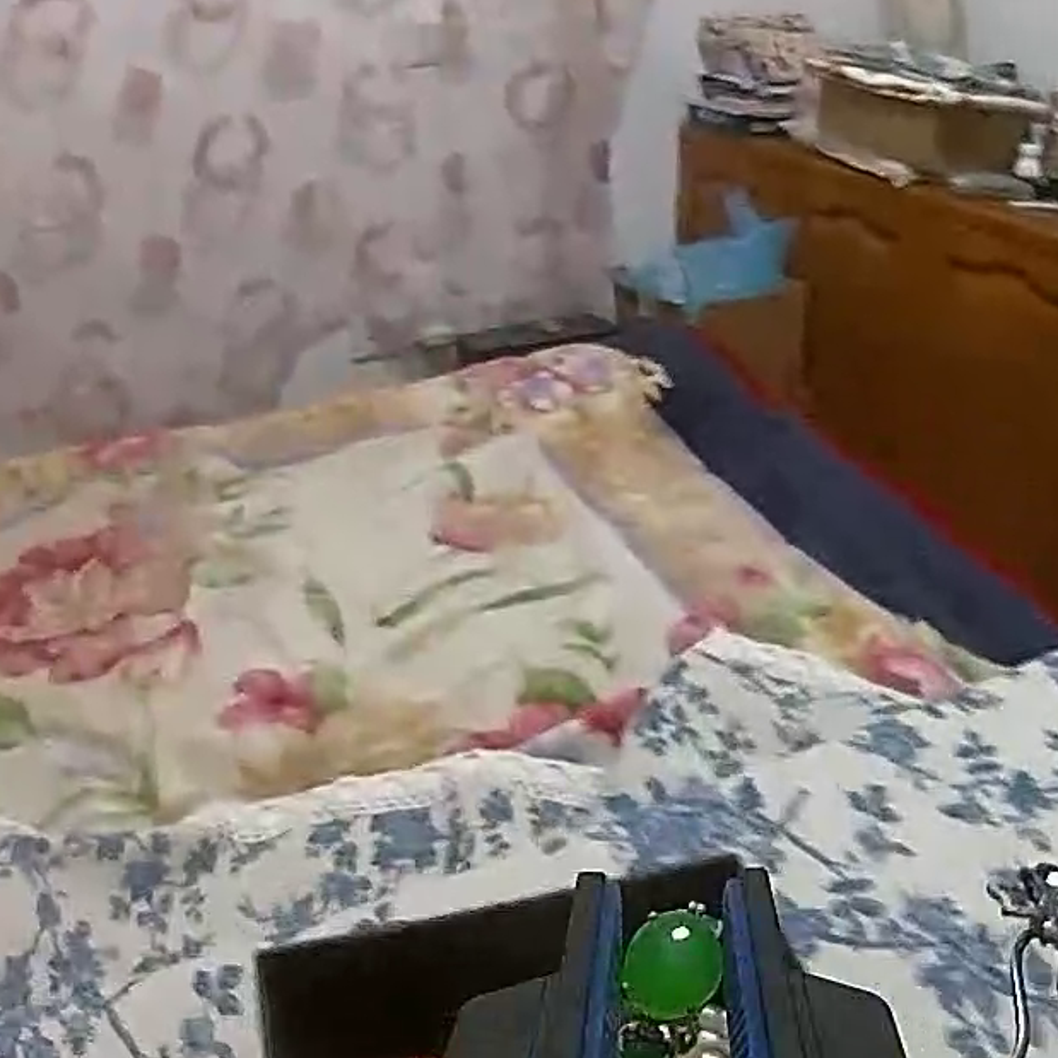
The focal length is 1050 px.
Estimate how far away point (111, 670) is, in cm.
84.5
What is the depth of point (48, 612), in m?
0.914
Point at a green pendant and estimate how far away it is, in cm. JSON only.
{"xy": [670, 971], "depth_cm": 12.0}
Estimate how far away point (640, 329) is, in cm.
159.7
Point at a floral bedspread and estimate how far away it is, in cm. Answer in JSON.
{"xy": [129, 631], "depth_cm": 89.5}
